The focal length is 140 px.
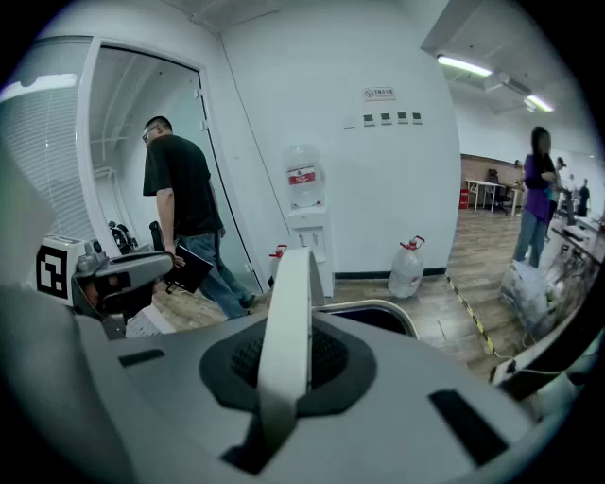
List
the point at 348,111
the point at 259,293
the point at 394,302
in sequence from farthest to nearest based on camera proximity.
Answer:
1. the point at 259,293
2. the point at 394,302
3. the point at 348,111

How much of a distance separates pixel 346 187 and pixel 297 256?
1084 millimetres

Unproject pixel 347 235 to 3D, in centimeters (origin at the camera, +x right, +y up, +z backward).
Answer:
(40.4, 4.2, -122.0)

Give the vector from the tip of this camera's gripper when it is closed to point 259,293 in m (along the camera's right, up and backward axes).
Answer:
(-0.450, -0.527, -1.373)

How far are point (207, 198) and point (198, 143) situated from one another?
630mm

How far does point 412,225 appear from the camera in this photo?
39.42 inches

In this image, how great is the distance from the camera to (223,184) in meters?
1.002

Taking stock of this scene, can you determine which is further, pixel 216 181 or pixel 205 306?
pixel 205 306

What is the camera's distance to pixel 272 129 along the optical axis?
3.223ft

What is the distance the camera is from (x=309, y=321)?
7.9cm

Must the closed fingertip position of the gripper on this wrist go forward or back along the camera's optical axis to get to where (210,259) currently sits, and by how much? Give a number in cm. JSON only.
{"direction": "forward", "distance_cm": 71.1}

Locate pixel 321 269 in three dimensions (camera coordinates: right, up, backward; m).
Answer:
(0.168, -0.240, -1.149)

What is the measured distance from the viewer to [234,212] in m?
1.104

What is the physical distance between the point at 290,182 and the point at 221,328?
982 mm

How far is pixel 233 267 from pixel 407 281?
162.1 cm

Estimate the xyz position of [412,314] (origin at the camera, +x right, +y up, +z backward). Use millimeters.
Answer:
(898, -596, -907)

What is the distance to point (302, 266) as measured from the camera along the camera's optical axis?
0.347 ft

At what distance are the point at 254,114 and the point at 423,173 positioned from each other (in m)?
1.429

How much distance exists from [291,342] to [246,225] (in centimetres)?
124.9

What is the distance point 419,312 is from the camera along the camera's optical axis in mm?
899

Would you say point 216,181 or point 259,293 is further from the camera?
point 259,293

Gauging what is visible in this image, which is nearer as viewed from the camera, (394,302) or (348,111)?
(348,111)

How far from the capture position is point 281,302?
0.087m

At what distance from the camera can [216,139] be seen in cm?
88.5

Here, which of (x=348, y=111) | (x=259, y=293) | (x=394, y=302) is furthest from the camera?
(x=259, y=293)

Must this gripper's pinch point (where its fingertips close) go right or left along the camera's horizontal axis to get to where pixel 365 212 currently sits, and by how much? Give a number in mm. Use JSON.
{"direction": "right", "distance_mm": 523}

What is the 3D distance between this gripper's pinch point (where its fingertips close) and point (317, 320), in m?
0.029
